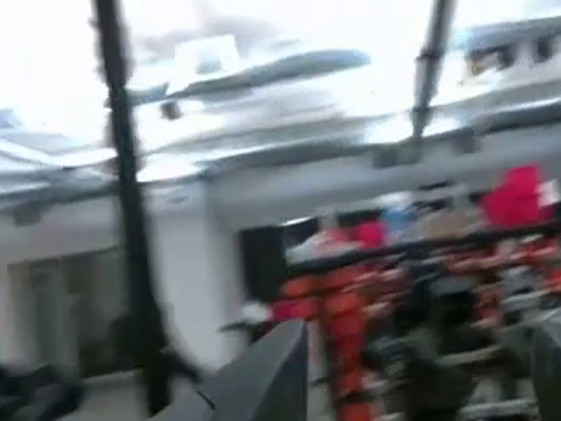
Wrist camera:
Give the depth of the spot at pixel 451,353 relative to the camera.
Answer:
Roughly 2.0 ft from the viewpoint.
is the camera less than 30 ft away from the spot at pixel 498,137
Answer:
Yes.
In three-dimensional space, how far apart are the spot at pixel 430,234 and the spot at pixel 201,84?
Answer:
That's roughly 7.7 ft.
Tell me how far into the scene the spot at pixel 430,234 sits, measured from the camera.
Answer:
I'd say 7.9 ft.
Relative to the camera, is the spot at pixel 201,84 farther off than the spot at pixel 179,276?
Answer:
No.
